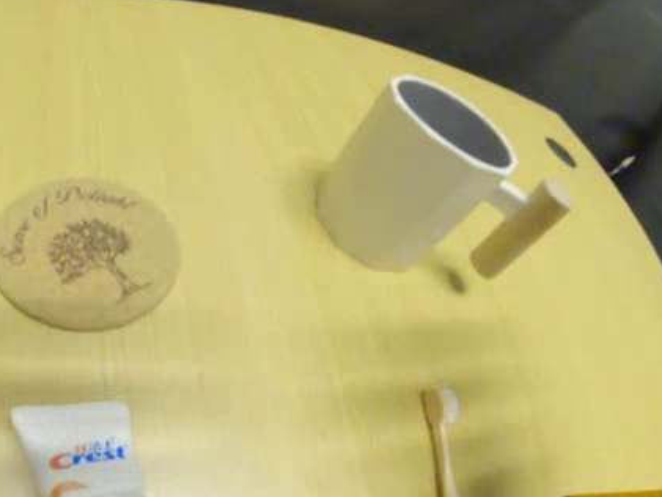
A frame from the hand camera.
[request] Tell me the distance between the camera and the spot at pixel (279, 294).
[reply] 26.0 centimeters.
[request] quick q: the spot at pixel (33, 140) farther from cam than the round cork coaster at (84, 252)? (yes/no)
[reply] Yes.
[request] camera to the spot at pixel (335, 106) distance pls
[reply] The camera is 42.4 centimeters from the spot at pixel (335, 106).
